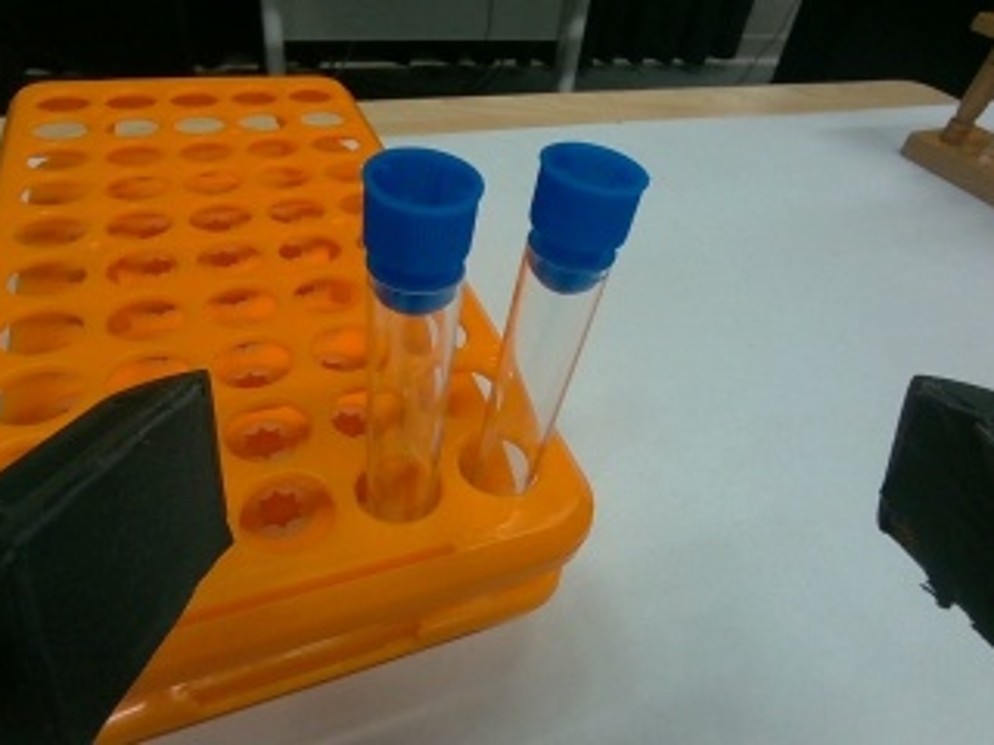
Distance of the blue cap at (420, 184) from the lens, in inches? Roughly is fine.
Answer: 4 in.
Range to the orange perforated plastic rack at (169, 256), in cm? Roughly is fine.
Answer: 19 cm.
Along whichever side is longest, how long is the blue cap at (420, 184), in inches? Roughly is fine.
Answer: 1 in.
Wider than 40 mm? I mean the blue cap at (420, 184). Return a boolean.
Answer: False
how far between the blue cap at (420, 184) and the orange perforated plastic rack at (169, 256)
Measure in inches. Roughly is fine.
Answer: 5 in.
